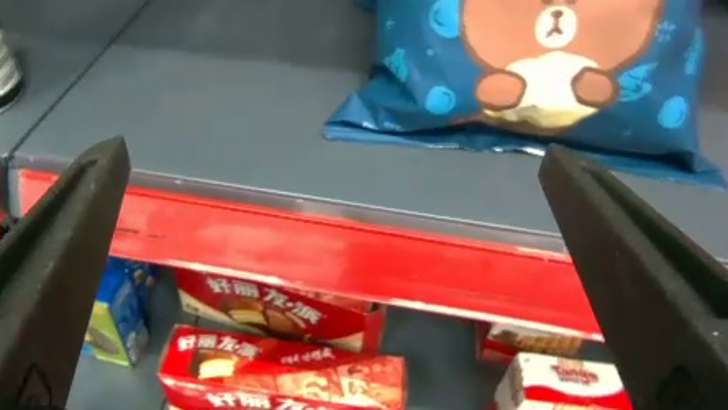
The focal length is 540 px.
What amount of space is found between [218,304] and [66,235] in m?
0.55

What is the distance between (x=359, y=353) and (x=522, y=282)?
297 mm

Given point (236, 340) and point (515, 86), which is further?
point (236, 340)

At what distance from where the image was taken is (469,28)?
0.26 meters

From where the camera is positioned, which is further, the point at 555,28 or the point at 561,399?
the point at 561,399

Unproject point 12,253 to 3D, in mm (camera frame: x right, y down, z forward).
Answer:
(-55, 8, 79)

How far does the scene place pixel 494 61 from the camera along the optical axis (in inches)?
10.38

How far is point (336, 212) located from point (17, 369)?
207mm

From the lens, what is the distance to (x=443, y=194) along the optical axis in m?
0.28

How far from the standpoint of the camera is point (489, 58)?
0.26 meters

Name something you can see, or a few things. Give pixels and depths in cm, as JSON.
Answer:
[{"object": "blue chips bag", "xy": [541, 18], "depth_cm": 25.4}]

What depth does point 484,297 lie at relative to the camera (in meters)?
0.27

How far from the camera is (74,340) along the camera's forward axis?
8.8 centimetres

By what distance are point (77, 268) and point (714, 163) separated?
327 millimetres

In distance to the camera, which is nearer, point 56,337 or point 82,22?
point 56,337

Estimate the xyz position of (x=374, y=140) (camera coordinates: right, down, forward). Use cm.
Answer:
(0.5, -3.6, 30.2)

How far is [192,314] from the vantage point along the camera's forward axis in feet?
2.07

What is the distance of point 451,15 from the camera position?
0.26m
